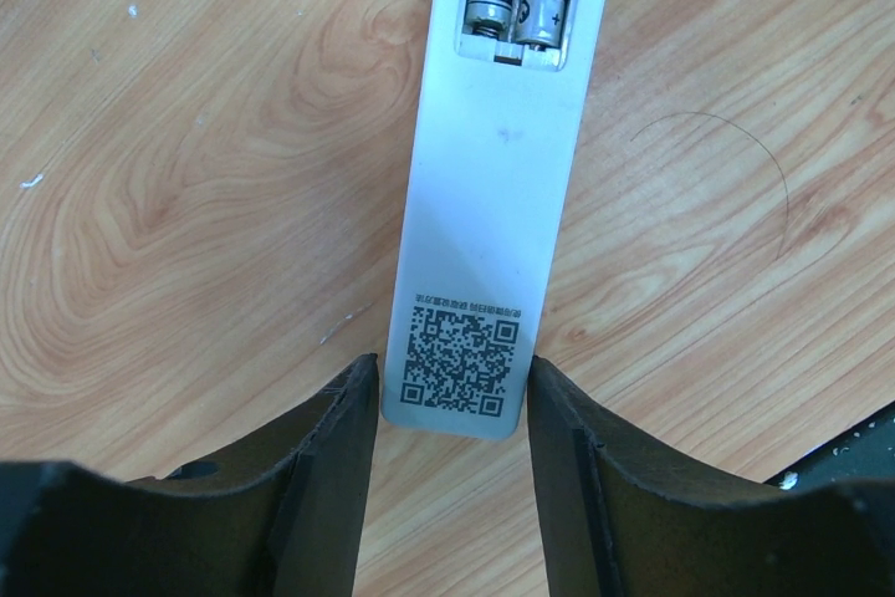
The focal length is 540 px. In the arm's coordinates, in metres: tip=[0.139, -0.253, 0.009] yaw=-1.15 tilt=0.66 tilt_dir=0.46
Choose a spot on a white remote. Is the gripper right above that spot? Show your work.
White remote: pixel (511, 46)
Spot straight below the gripper: (452, 366)
Offset right in the image ≈ 0.012 m
Offset up in the image ≈ 0.078 m
Image right, in the arm's axes = (cos(yaw), sin(yaw)) = (cos(-1.15), sin(-1.15)) = (0.408, -0.913)
Image up, in the arm's axes = (-sin(yaw), cos(yaw)) = (0.913, 0.408)
Move = offset right · image right + offset up · image up = 0.012 · (0.408, -0.913) + 0.078 · (0.913, 0.408) = (0.076, 0.021) m
Goal = tip + move = (0.139, -0.253) + (0.076, 0.021) = (0.215, -0.232) m
Length of the move = √(0.076² + 0.021²) = 0.079 m
Lined up (within 0.02 m)? 0.079 ≥ 0.02, so no
